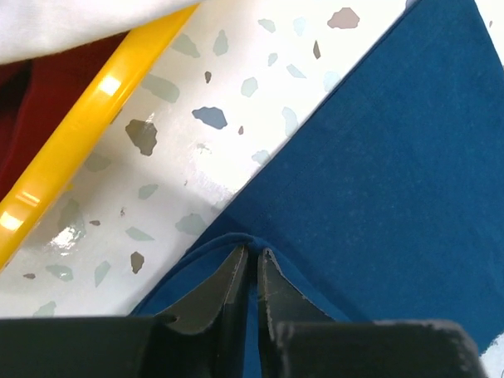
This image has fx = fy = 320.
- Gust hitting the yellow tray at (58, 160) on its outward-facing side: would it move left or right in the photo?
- right
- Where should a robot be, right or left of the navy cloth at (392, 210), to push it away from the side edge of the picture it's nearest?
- right
